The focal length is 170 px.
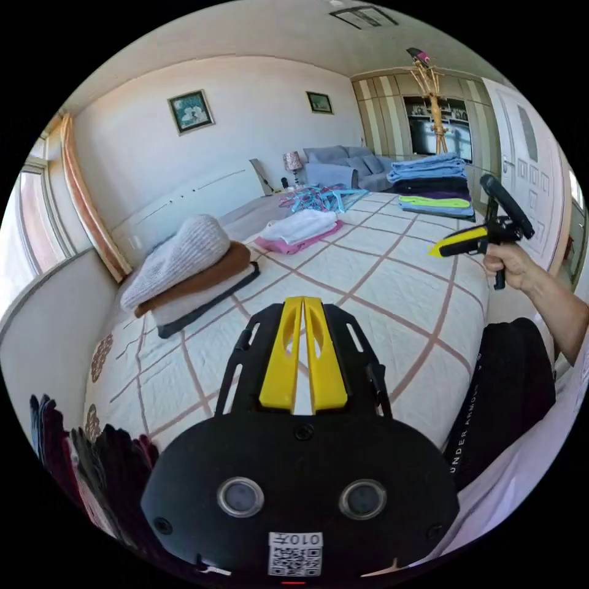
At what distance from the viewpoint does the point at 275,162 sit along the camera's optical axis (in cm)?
212.9

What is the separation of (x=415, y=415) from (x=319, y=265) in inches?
18.68

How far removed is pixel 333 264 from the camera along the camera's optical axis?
0.535 meters

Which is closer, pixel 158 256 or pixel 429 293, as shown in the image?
pixel 429 293

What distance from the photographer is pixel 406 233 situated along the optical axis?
57.3 centimetres

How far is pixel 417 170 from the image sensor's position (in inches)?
22.66

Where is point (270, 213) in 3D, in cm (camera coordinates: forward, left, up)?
(125.5, 20.7, 68.3)

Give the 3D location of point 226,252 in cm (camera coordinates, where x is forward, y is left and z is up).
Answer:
(49.4, 21.7, 14.7)

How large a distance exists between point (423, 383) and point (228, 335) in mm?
445

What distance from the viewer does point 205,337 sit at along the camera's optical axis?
441 mm

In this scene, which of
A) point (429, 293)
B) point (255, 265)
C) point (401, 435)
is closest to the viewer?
point (401, 435)

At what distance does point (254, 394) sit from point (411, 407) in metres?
0.278

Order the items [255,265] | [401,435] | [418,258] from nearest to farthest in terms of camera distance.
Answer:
[401,435], [418,258], [255,265]

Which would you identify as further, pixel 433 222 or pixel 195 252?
pixel 433 222

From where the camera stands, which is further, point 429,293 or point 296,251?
point 296,251

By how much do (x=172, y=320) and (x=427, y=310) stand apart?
0.692 meters

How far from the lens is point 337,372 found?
2.84 inches

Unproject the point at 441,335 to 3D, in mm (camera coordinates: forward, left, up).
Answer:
(266, -288, -71)

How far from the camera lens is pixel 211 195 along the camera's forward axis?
1844 mm

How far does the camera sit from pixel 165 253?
1.435 ft

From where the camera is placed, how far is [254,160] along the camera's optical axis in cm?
195.3

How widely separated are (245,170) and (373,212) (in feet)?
6.863

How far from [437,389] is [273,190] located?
2.860 metres
